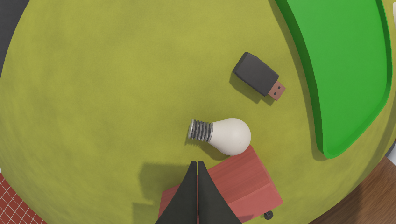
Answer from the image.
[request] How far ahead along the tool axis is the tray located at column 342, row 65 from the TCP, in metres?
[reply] It's 0.014 m.
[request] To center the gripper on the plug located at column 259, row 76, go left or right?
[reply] Hmm, right.
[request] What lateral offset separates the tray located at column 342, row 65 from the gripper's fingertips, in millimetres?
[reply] My estimate is 138 mm to the right.
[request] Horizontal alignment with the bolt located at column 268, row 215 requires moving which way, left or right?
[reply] Hmm, right.
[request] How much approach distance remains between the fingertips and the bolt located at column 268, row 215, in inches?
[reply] Roughly 0.6 in ahead of the tips.
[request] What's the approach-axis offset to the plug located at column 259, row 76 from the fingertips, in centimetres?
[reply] Roughly 0.7 cm.
